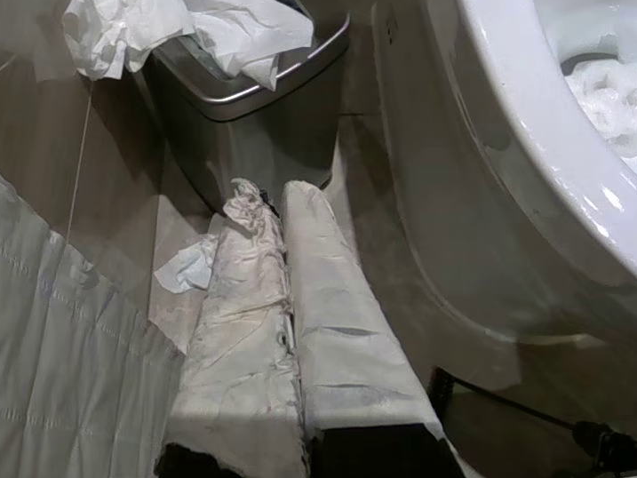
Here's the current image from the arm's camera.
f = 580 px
closer one (the surface at (x=97, y=84), the surface at (x=479, y=2)): The surface at (x=479, y=2)
depth to the surface at (x=435, y=163): 0.649 metres
camera distance difference the surface at (x=60, y=29) vs the surface at (x=531, y=29): 0.064 metres
the surface at (x=599, y=186)/the surface at (x=43, y=83) farther from lens: The surface at (x=43, y=83)
